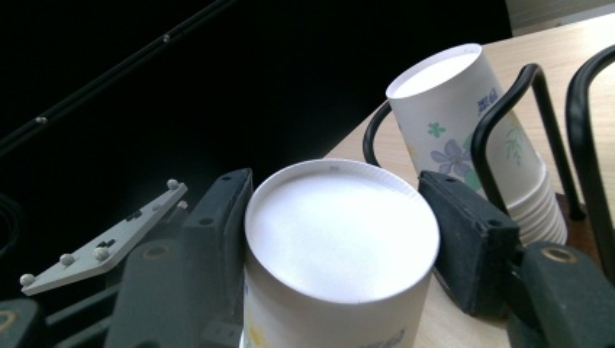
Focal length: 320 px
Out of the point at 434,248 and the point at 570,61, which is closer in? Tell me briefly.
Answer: The point at 434,248 is closest.
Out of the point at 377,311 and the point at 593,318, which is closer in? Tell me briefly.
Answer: The point at 593,318 is closest.
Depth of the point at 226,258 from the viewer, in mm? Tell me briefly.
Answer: Somewhere near 72 millimetres.
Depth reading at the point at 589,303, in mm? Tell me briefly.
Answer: 52 millimetres or so.
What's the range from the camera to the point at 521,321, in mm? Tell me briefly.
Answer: The camera is 66 millimetres from the point at 521,321.
